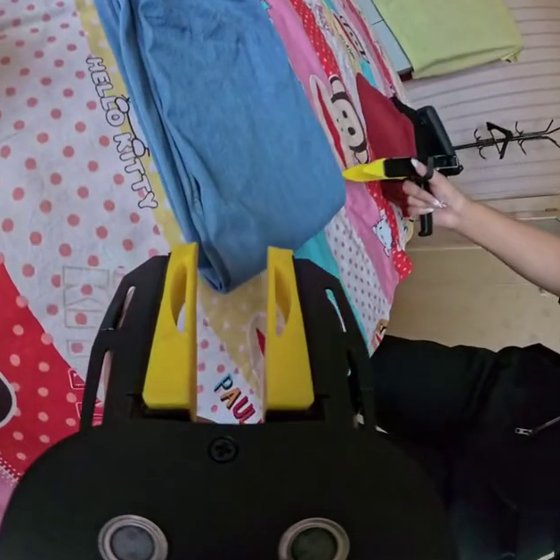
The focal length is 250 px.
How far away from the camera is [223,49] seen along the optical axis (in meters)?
0.176

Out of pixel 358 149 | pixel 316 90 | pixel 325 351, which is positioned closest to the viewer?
pixel 325 351

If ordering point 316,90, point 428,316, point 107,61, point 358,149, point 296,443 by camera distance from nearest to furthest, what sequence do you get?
point 296,443 < point 107,61 < point 316,90 < point 358,149 < point 428,316

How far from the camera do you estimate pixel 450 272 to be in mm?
1368

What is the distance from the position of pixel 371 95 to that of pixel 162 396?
67.5 cm

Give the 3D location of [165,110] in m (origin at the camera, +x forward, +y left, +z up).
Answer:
(0.141, 0.079, 0.122)

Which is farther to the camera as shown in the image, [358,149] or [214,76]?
[358,149]

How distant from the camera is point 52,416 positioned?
0.343ft

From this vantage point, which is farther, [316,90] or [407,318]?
[407,318]

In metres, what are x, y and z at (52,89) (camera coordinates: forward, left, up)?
(0.083, 0.139, 0.119)

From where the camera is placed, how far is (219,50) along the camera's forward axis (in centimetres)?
17.3

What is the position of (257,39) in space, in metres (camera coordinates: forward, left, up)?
(0.197, 0.012, 0.263)

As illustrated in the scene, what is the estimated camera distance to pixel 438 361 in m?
0.404

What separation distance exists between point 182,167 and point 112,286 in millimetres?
97

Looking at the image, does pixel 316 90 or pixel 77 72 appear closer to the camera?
pixel 77 72

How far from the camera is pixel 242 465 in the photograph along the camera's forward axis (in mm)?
47

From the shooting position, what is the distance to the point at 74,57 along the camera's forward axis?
8.7 centimetres

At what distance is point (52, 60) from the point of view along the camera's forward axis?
0.076 meters

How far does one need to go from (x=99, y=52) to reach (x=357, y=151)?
1.446 ft

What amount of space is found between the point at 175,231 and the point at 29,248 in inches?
3.92

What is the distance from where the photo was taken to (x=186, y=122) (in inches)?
6.21

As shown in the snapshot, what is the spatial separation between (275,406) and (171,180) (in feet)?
0.510

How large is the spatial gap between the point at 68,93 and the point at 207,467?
0.205 metres
